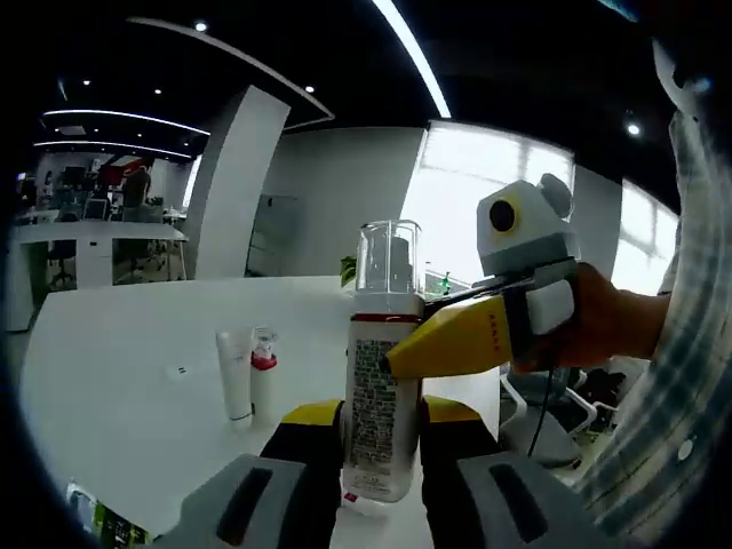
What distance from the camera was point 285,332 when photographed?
0.68 metres

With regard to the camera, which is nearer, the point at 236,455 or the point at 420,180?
the point at 236,455

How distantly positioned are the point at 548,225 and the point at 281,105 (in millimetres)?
3190

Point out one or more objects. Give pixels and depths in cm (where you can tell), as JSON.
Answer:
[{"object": "spray bottle", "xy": [382, 378], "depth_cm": 8.6}, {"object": "green packet", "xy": [96, 520]}]

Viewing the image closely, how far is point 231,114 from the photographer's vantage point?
174.6cm

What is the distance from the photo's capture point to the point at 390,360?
77 millimetres

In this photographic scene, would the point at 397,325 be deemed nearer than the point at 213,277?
Yes

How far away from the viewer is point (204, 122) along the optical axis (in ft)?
9.14

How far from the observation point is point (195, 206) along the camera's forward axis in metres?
2.04

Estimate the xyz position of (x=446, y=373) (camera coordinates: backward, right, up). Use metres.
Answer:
(-0.076, 0.024, -0.028)

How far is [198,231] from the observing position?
6.607 ft

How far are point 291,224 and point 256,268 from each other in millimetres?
955

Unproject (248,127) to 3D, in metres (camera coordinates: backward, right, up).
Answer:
(-1.923, -1.402, 1.777)

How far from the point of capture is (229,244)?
239.0cm

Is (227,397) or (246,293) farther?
(246,293)

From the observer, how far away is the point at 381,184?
8.561 ft

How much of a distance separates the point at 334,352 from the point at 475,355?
611 mm

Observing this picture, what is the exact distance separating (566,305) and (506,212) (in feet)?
0.27
